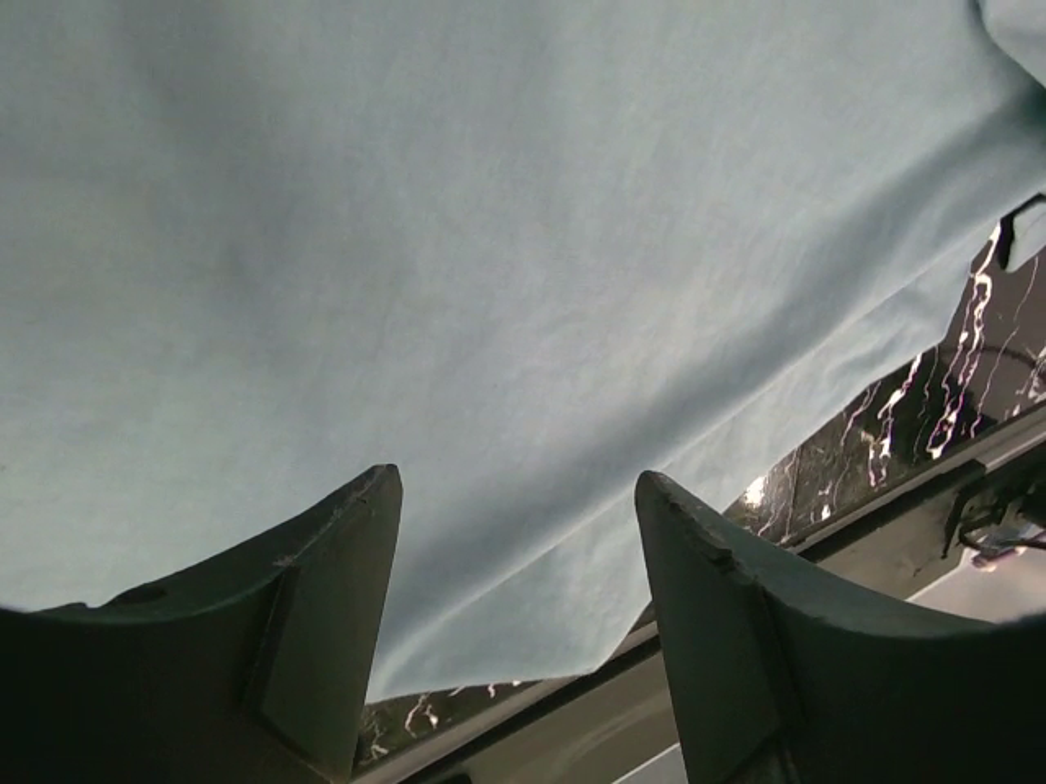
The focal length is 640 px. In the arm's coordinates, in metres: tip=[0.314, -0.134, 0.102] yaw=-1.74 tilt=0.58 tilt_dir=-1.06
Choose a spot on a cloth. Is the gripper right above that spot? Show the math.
Cloth: pixel (528, 253)
Where the gripper would land: (399, 337)
Error right in the image ≈ 0.049 m
Error up in the image ≈ 0.024 m
Image right, in the arm's axes = (cos(yaw), sin(yaw)) = (cos(-1.74), sin(-1.74)) = (-0.168, -0.986)
Image up, in the arm's axes = (-sin(yaw), cos(yaw)) = (0.986, -0.168)
Move = error right × image right + error up × image up = 0.049 × (-0.168, -0.986) + 0.024 × (0.986, -0.168) = (0.015, -0.052) m
Target = tip + move = (0.314, -0.134) + (0.015, -0.052) = (0.329, -0.186) m
Distance to move = √(0.015² + (-0.052)²) = 0.054 m
Lined up (within 0.02 m)? 0.054 ≥ 0.02, so no
